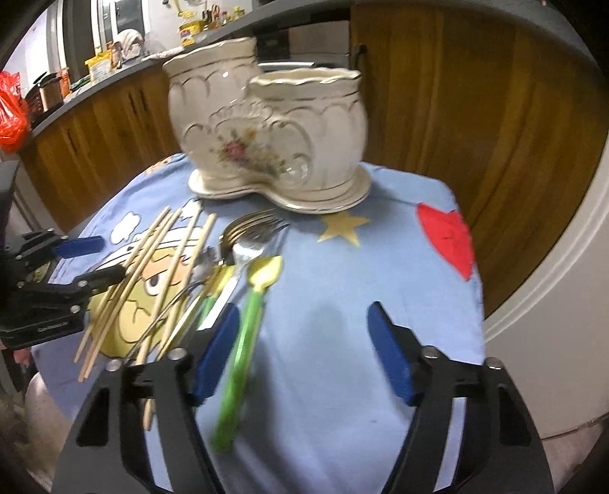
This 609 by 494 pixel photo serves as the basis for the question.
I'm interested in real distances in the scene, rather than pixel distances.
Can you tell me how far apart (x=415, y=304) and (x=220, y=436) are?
147 millimetres

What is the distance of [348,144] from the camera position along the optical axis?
150 millimetres

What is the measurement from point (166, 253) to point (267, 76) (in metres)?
0.175

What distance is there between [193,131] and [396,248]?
7.35 inches

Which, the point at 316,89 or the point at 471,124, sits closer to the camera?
the point at 316,89

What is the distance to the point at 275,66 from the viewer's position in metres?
0.438

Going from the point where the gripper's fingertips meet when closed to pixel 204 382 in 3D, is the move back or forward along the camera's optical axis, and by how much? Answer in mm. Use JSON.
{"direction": "back", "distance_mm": 65}

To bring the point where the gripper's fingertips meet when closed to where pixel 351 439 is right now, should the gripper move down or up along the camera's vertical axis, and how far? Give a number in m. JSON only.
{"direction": "down", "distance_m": 0.063}

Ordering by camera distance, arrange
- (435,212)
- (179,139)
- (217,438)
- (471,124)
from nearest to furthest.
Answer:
(217,438), (179,139), (435,212), (471,124)

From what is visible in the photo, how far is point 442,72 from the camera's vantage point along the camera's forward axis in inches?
8.34

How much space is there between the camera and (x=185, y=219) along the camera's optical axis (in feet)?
0.712

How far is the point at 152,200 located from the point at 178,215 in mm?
60

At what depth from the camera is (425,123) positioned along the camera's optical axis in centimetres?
29.1

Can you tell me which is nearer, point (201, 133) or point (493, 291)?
point (201, 133)

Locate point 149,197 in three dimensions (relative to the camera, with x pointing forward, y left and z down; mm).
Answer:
(245, 191, -65)

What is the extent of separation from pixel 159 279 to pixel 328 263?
139mm

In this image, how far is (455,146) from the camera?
0.269 metres

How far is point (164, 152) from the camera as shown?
43.69 inches

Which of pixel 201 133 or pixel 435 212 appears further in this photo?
pixel 435 212

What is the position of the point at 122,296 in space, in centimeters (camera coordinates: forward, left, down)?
(15.6, 15.5, 4.1)

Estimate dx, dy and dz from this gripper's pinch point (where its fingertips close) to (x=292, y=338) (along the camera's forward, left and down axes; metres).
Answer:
(0.005, 0.006, 0.017)

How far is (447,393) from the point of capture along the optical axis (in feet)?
0.167

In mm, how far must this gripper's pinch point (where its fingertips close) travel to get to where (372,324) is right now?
41

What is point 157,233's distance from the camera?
20.5 cm

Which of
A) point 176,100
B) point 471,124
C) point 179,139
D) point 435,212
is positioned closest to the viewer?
point 176,100

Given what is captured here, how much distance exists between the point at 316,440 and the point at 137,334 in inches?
5.59

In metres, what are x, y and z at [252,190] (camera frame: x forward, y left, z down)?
(0.204, 0.044, -0.053)
